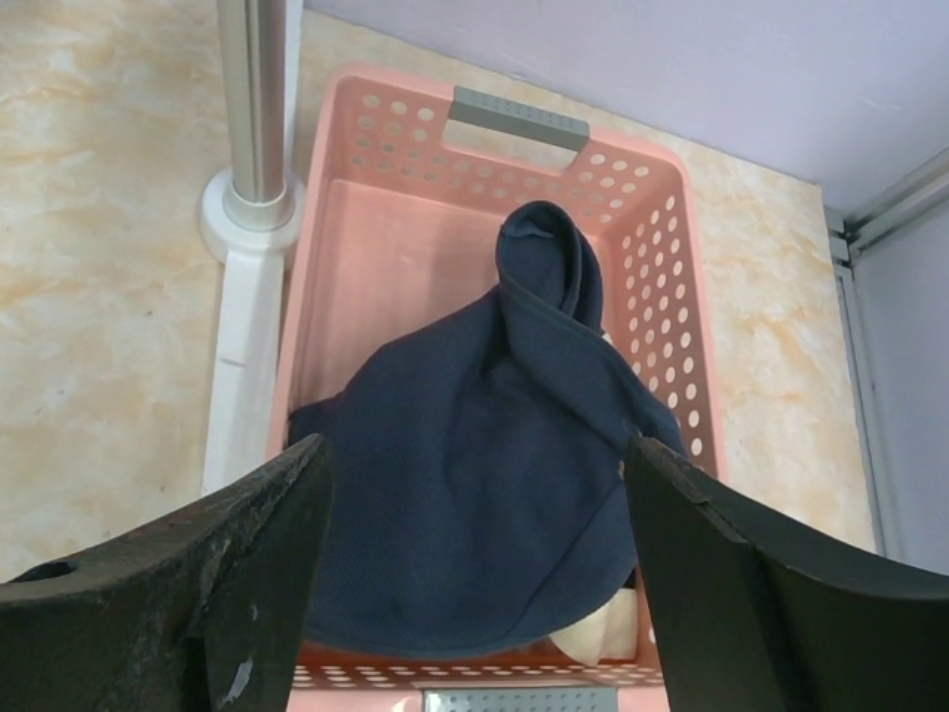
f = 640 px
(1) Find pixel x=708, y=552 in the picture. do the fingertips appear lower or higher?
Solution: Higher
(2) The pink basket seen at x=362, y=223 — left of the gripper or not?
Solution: Yes
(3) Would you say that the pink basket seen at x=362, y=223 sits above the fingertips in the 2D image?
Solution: Yes
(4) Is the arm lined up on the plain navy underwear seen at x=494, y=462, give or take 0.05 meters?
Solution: No
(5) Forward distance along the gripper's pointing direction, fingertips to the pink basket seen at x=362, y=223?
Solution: Approx. 23.1 centimeters
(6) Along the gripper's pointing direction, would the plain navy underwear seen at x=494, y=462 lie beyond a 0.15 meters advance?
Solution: No
